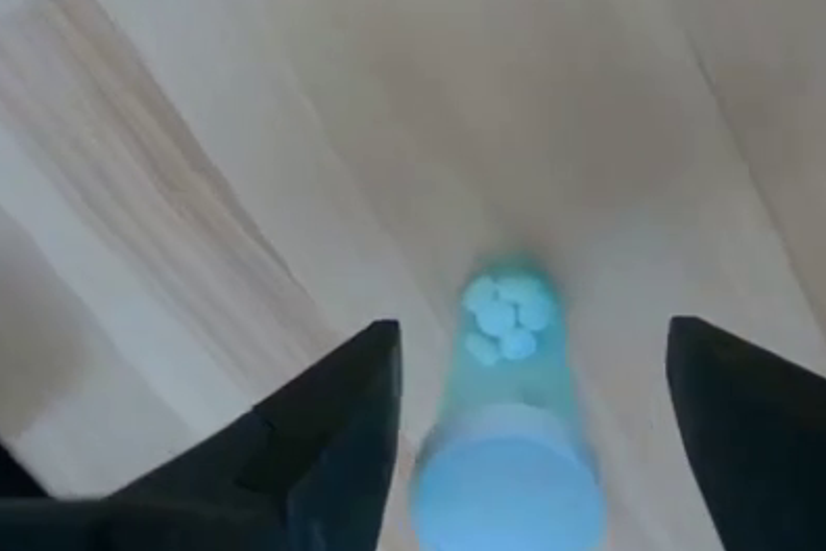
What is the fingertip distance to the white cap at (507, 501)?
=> ~1.0 inches
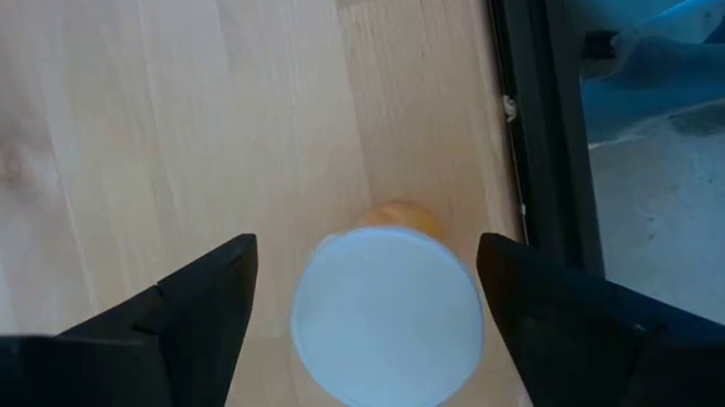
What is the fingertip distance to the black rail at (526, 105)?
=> ~3.3 inches
